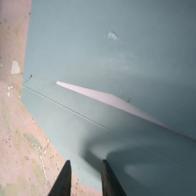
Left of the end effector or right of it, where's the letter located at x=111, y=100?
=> Right.
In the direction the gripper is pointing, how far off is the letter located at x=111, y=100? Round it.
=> 0.02 meters.
